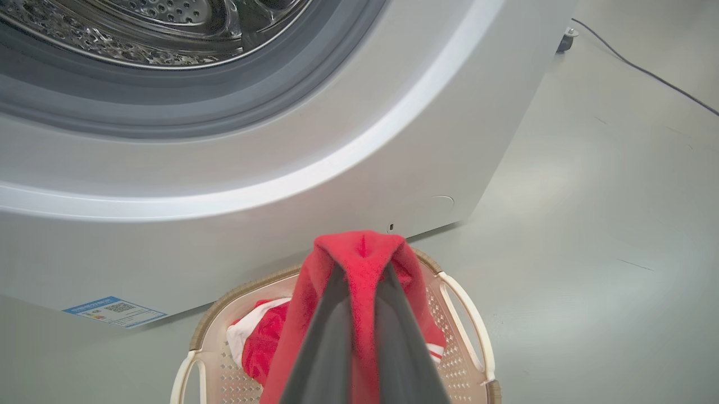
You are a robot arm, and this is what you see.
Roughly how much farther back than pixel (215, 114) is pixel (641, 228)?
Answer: Approx. 25.8 cm.
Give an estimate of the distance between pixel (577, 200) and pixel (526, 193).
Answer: Approx. 9.3 cm.
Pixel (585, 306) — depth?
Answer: Approx. 39.9 cm.
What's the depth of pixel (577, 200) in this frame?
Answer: Approx. 50.3 cm.
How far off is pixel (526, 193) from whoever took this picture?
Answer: Approx. 51.6 cm.
